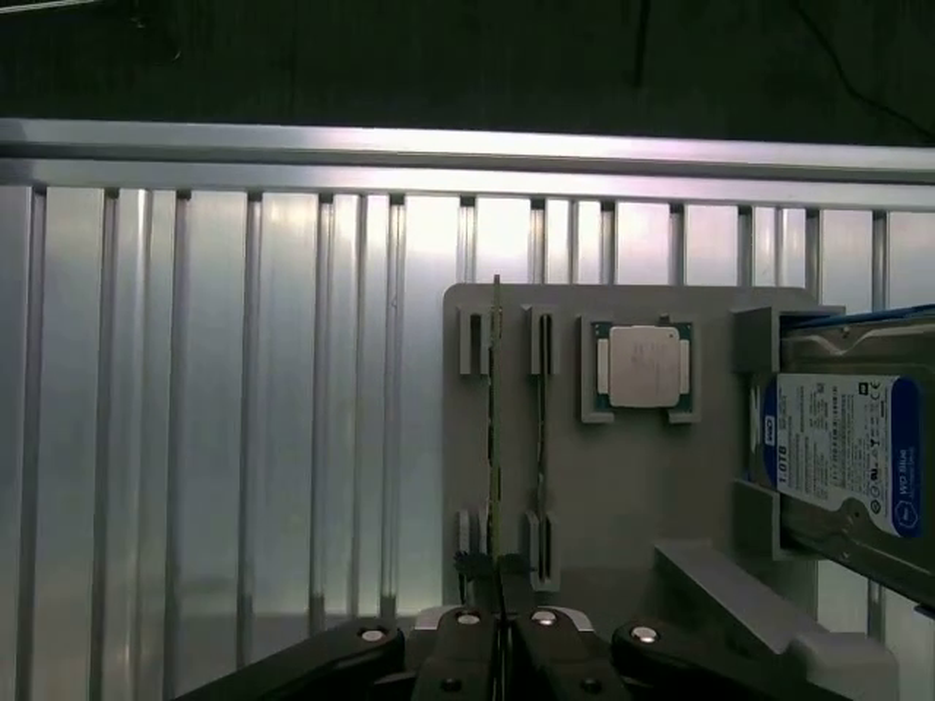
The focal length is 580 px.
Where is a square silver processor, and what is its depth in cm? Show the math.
Location: (645, 351)
Edges: (645, 326), (645, 408)
Apparent span = 408 − 326 = 82 px
Real span ≈ 4.3 cm
Depth = focal length × real span / apparent span = 580 × 4.3 / 82 = 30.4 cm
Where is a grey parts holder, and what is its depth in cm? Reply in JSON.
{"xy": [640, 478], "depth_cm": 31.6}
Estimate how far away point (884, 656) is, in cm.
18.2
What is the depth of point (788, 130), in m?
1.209
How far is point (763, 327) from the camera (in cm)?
29.0
